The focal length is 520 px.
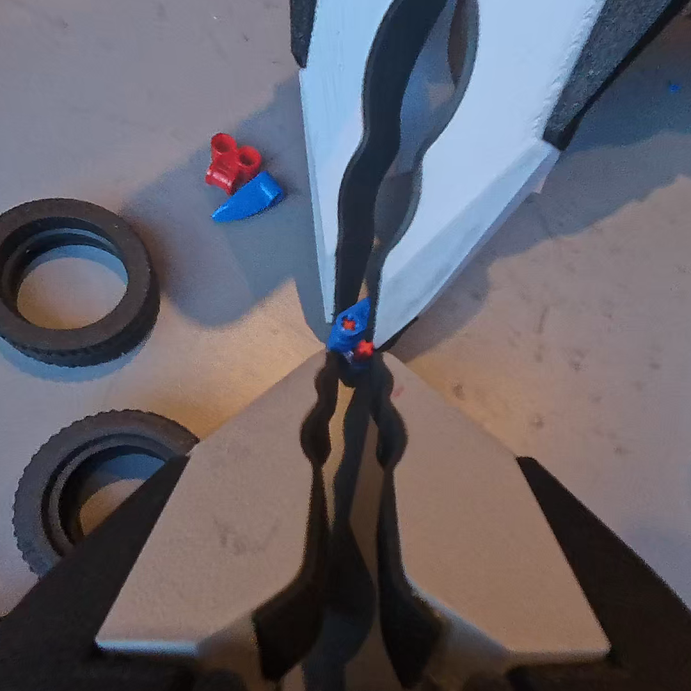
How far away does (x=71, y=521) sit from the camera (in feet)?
0.404

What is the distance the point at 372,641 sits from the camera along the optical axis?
0.131 meters

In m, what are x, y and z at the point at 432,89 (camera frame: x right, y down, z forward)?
(0.032, -0.090, 0.200)

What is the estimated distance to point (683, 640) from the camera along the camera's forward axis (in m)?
0.060

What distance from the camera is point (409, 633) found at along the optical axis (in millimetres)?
67

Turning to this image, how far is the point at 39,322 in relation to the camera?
0.467ft

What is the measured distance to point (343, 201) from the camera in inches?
5.26

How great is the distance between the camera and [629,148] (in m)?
0.212

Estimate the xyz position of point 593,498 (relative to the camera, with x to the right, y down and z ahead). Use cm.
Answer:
(8.0, 5.1, 15.9)

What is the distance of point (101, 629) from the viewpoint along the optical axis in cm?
6.3

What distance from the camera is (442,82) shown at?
0.662 ft

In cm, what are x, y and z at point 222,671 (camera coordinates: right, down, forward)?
(-1.4, 3.9, 5.6)
